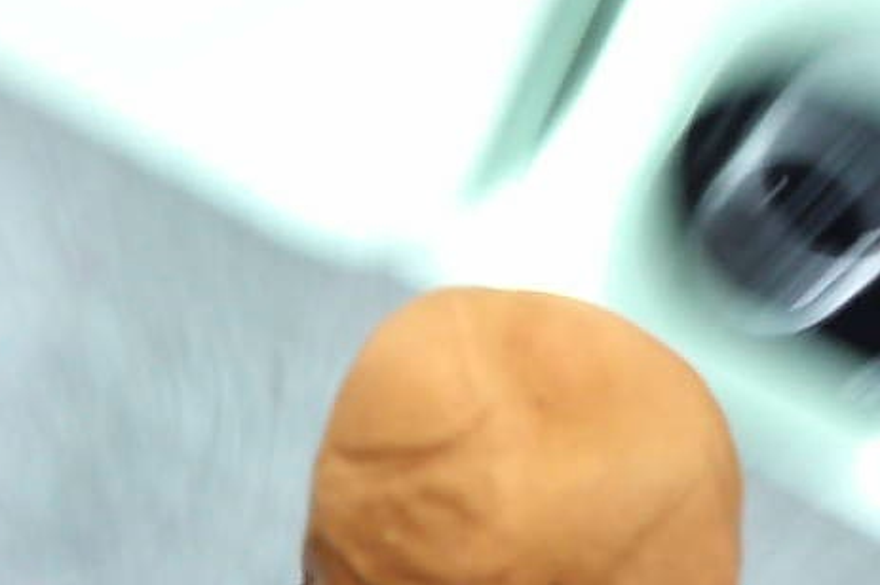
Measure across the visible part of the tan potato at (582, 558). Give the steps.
Physical size ≈ 4.4 cm
Edges: (306, 558), (738, 558)
Size in pixels = 738 - 306 = 432 px
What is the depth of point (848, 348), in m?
0.167
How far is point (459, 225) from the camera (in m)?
0.173
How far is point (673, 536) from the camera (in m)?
0.081
